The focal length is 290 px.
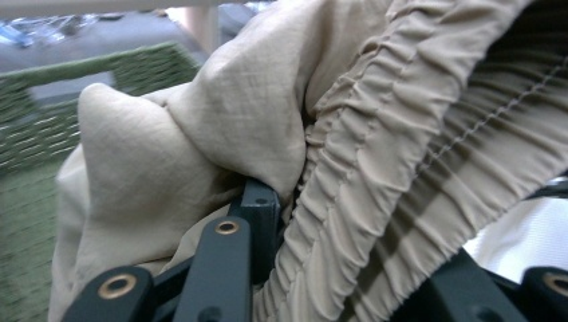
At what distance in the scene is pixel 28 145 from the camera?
336 mm

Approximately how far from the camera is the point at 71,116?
1.155 ft

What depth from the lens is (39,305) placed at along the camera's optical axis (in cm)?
25.5

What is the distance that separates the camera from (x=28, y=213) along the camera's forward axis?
12.12 inches

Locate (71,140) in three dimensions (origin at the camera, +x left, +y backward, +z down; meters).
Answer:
(0.268, -0.364, -0.027)

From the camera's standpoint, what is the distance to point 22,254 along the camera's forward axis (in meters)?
0.281

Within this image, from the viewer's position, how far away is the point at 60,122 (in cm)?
34.8

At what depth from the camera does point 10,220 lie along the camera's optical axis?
11.81 inches

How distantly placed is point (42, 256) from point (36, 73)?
19.4cm

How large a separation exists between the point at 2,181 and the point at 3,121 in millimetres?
70

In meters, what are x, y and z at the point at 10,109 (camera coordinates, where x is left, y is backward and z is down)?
(0.295, -0.311, -0.056)

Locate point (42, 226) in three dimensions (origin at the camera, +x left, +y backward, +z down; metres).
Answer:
(0.253, -0.302, 0.068)

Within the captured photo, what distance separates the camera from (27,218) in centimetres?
30.5

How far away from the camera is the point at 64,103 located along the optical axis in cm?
34.2
